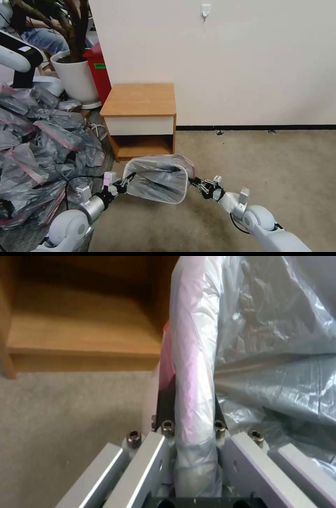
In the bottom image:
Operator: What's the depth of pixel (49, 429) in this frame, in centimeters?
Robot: 35.1 centimeters, roughly.
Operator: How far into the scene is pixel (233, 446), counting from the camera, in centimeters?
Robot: Maybe 8.6 centimeters.
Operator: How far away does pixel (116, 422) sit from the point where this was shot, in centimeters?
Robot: Estimated at 41.4 centimeters.
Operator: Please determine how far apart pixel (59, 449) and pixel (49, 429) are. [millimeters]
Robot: I'd say 42 millimeters.
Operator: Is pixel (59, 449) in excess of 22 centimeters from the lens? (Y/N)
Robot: Y.
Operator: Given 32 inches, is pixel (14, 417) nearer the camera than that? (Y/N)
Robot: Y.
